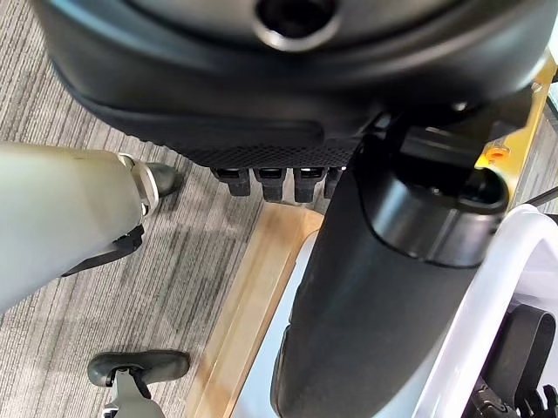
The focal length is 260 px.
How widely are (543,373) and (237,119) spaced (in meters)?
0.555

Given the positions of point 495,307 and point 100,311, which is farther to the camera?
point 100,311

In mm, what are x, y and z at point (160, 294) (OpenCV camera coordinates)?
(-273, 150, 546)

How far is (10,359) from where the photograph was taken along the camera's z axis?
474 mm

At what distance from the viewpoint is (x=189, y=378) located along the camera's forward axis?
0.590 metres

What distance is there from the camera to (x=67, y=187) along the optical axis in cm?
15.2

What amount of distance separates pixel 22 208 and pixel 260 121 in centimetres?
14.3

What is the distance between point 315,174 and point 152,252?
0.485 m

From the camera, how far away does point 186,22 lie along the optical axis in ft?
0.130

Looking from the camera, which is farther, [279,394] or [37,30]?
[37,30]

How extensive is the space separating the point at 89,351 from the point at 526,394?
733mm

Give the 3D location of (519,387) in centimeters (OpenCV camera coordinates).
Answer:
(30.2, 21.9, 34.6)

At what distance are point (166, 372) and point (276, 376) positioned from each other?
613 millimetres

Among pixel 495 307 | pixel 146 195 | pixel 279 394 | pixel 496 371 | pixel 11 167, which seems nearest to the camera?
pixel 279 394

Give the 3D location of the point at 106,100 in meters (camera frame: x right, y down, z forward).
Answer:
(-0.036, -0.024, 0.051)

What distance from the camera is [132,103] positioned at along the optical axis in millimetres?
51

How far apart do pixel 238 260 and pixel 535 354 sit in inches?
20.53

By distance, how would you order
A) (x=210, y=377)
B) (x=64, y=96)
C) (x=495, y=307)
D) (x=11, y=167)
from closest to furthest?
1. (x=11, y=167)
2. (x=495, y=307)
3. (x=64, y=96)
4. (x=210, y=377)

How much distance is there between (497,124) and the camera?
0.168 ft

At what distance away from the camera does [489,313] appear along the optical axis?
0.187 meters

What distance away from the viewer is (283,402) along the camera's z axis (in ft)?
0.245

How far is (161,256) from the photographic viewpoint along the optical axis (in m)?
0.536

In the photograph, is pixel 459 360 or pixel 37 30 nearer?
pixel 459 360
